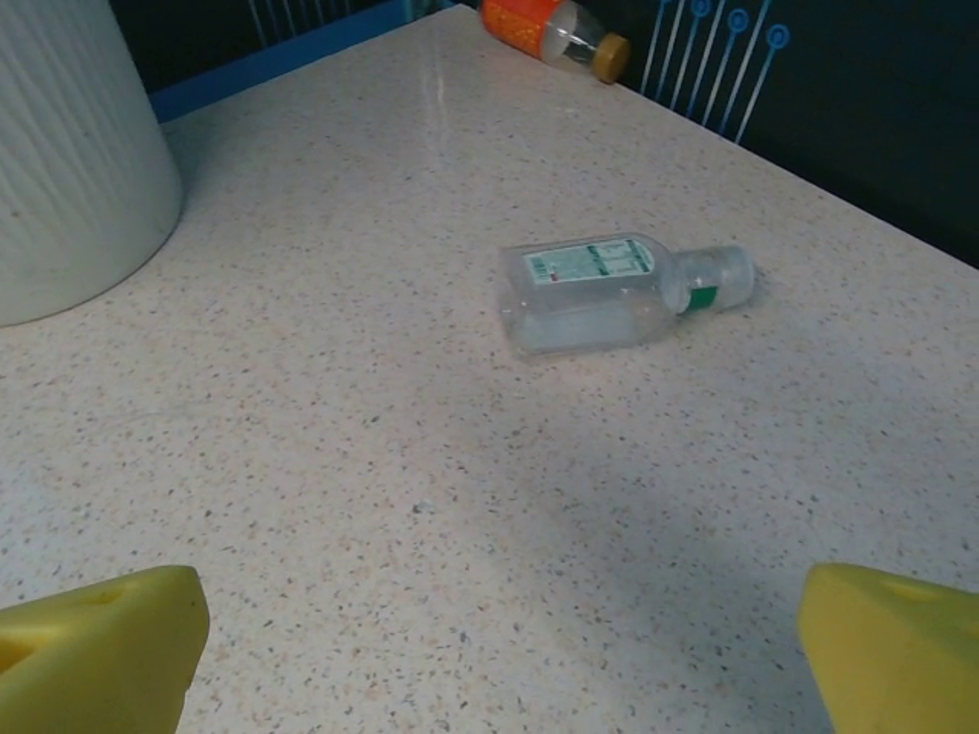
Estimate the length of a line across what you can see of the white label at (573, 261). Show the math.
Real span ~ 7.5 cm
Endpoints: (529, 266), (650, 255)
Span in pixels = sqrt((650 - 529)**2 + (266 - 255)**2) = 121 px
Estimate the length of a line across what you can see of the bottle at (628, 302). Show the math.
Real span ~ 7.0 cm
Endpoints: (620, 234), (633, 345)
Span in pixels = sqrt((633 - 620)**2 + (345 - 234)**2) = 112 px
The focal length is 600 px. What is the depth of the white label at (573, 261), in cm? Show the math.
Distance = focal length * real span / span in pixels = 600 * 7.5 / 121 = 37.2 cm
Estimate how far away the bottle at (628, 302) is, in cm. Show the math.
Distance = focal length * real span / span in pixels = 600 * 7.0 / 112 = 37.5 cm
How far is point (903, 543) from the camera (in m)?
0.32
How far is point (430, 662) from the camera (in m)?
0.28
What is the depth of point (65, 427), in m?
0.36
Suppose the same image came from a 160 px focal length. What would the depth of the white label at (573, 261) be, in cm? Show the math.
Distance = focal length * real span / span in pixels = 160 * 7.5 / 121 = 9.9 cm
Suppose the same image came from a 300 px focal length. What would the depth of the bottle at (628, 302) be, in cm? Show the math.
Distance = focal length * real span / span in pixels = 300 * 7.0 / 112 = 18.8 cm
